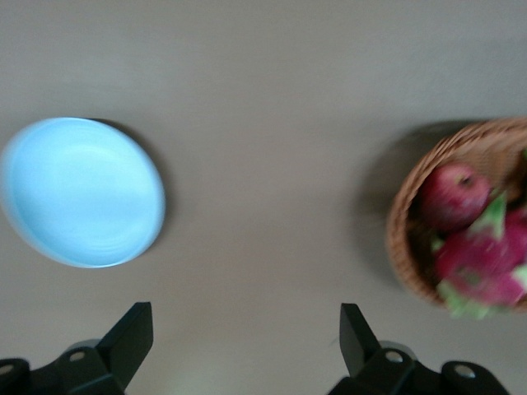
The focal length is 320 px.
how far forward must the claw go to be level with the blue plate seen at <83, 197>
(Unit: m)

0.260 meters

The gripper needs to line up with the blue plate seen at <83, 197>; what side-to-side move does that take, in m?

left 0.232 meters

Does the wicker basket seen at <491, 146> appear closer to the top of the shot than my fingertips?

yes

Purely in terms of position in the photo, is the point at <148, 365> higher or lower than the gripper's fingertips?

lower

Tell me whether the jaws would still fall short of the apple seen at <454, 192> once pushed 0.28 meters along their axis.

no

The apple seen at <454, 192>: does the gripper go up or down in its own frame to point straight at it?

up

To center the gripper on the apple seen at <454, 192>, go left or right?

right

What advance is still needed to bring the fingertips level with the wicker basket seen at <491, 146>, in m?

0.225 meters

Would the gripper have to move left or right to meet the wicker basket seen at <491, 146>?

right

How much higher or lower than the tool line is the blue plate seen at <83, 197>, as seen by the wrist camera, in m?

up 0.045 meters

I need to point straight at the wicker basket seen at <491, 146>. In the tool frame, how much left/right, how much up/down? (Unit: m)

right 0.279 meters; up 0.109 meters

